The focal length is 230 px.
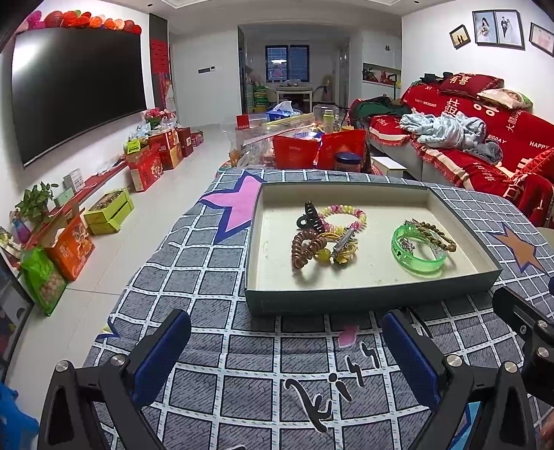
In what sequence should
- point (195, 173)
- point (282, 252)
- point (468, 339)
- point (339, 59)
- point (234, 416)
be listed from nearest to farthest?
1. point (234, 416)
2. point (468, 339)
3. point (282, 252)
4. point (195, 173)
5. point (339, 59)

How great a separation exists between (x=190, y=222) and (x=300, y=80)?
623.7 cm

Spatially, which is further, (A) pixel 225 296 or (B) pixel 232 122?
(B) pixel 232 122

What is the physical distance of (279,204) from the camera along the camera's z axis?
35.5 centimetres

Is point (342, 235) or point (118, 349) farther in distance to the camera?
point (342, 235)

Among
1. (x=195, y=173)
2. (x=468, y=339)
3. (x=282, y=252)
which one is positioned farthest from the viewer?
(x=195, y=173)

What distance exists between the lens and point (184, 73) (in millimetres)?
3742

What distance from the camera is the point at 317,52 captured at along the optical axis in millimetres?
4717

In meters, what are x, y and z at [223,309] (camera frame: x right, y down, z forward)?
(-0.051, 0.078, 0.203)

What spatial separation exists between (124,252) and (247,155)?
1016mm

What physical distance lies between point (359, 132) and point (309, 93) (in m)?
5.25

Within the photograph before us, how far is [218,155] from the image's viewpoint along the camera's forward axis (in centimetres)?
262.0

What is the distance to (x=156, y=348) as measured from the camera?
69mm

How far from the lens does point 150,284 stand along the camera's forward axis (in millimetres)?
230

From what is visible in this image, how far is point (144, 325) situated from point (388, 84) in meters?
5.21

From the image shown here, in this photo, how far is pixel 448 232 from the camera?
0.28 m

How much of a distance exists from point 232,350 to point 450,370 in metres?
0.16

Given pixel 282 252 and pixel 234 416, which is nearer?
pixel 234 416

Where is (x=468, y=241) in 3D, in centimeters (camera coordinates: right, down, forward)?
(26.3, 1.5, 23.7)

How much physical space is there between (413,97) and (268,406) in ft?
10.46

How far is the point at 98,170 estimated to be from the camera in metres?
1.67

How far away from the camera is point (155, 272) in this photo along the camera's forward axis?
0.801 ft

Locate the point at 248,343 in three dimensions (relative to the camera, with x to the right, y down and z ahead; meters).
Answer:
(-0.024, 0.097, 0.172)
